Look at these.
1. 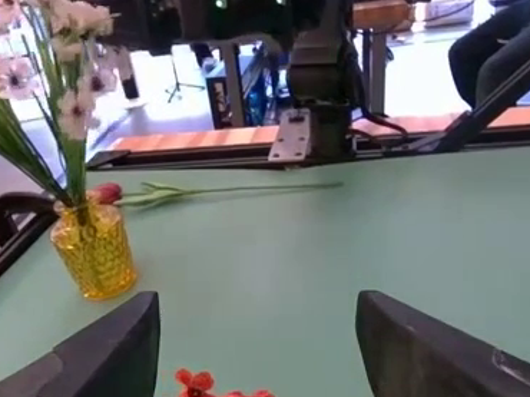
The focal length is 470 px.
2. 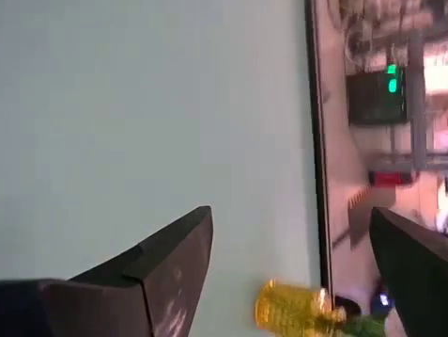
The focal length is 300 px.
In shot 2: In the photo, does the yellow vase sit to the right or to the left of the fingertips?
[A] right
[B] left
[A]
